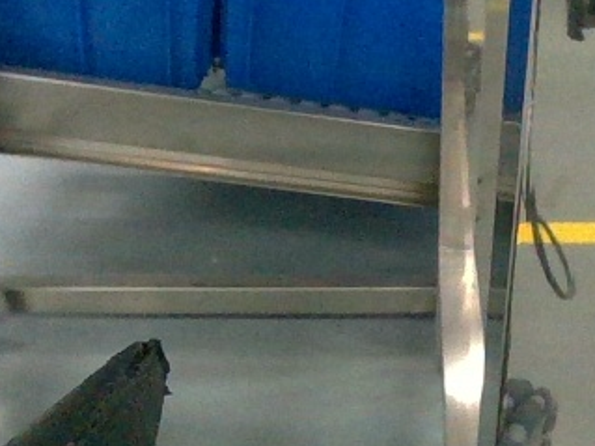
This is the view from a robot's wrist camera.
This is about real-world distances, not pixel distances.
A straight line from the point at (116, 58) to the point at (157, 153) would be one hundred twenty-one millimetres long.
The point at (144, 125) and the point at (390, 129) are two hundred eighty-three millimetres apart.
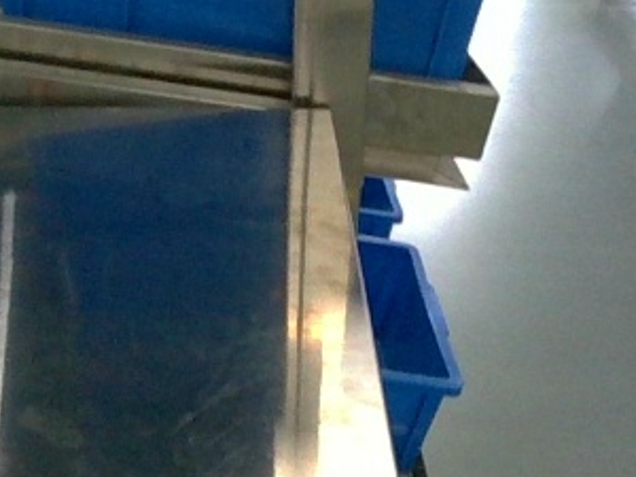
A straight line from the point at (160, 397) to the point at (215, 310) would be eighty millimetres long.
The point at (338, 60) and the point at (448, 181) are two hundred twelve millimetres apart.
